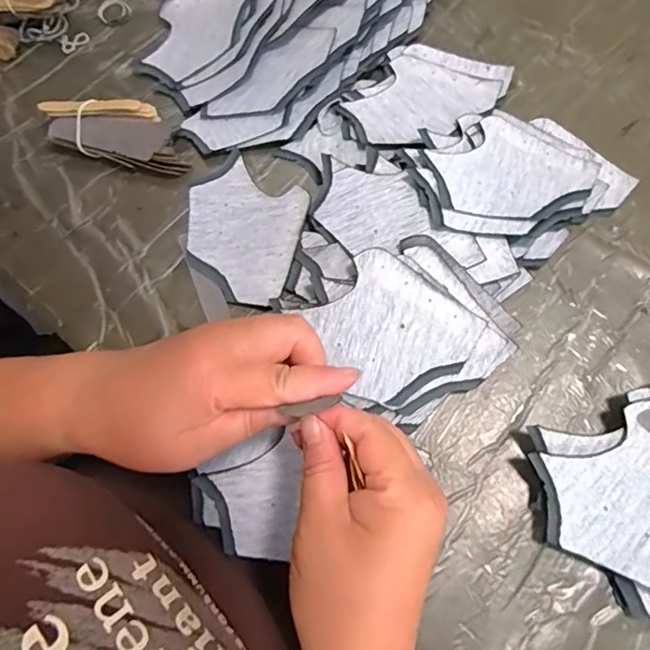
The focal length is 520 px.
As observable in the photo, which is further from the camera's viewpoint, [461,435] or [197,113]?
[197,113]

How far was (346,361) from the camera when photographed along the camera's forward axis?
14.93 inches

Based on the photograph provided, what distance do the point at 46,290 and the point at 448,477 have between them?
0.335 m

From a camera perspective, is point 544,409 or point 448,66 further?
point 448,66

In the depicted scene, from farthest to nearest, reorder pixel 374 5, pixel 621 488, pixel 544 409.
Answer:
1. pixel 374 5
2. pixel 544 409
3. pixel 621 488

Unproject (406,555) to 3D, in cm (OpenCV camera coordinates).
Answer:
(3.6, 9.4, 24.2)

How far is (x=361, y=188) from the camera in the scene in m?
0.408

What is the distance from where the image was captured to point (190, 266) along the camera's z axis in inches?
16.89

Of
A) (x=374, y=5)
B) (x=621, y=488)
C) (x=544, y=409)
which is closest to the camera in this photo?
(x=621, y=488)

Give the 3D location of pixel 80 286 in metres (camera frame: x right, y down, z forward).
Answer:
(-0.191, -0.035, 0.430)

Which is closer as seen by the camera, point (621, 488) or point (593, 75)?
point (621, 488)

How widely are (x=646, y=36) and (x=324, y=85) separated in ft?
1.051

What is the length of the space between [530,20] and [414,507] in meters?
0.468

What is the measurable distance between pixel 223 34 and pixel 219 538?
0.417 meters

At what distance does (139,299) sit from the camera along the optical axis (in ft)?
1.391

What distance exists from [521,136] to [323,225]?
18.8cm

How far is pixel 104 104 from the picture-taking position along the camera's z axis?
436 millimetres

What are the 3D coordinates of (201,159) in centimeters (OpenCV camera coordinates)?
(-10.9, -14.9, 45.4)

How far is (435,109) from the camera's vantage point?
43.7 cm

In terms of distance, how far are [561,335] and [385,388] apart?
142 mm

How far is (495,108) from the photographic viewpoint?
0.432 metres

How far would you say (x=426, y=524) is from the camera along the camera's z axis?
9.82 inches

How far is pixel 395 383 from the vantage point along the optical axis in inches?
14.76
